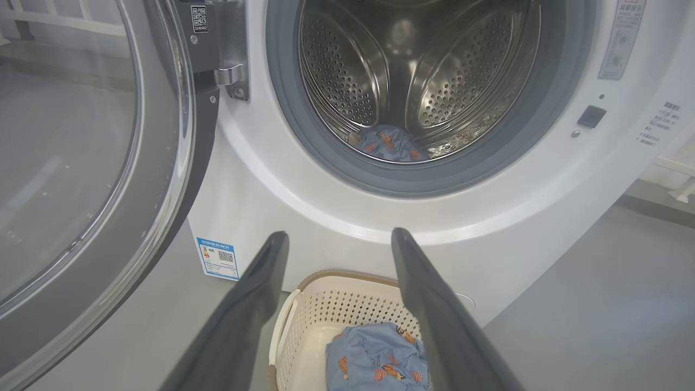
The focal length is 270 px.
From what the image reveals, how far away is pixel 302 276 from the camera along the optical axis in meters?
0.48

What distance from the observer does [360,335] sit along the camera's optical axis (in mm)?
473

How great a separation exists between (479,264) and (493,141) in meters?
0.20

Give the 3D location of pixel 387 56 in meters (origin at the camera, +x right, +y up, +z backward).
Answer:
(0.093, 0.290, -0.573)

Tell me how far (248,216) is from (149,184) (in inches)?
8.95

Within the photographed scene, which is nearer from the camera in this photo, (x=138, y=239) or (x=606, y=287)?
(x=138, y=239)

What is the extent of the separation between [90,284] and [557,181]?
46.1 cm

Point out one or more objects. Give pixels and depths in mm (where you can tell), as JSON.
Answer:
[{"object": "clothes", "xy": [374, 353], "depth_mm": 456}, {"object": "washing machine", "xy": [348, 82]}, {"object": "basket", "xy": [303, 304], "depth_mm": 441}]

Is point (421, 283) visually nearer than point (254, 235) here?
Yes

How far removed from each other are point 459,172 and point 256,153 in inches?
10.56

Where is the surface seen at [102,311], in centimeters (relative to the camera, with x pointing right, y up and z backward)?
(-14.2, -7.2, -15.1)

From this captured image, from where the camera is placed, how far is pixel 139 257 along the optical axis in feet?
0.51

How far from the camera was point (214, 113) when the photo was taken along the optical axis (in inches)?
10.58

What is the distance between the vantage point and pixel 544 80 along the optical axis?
0.903 feet

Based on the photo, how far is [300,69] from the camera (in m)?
0.31

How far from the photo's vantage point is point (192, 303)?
19.54 inches

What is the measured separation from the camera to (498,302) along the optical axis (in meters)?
0.47

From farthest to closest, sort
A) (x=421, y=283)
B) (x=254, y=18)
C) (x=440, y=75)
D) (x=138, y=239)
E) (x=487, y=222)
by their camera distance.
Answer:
1. (x=440, y=75)
2. (x=487, y=222)
3. (x=254, y=18)
4. (x=138, y=239)
5. (x=421, y=283)
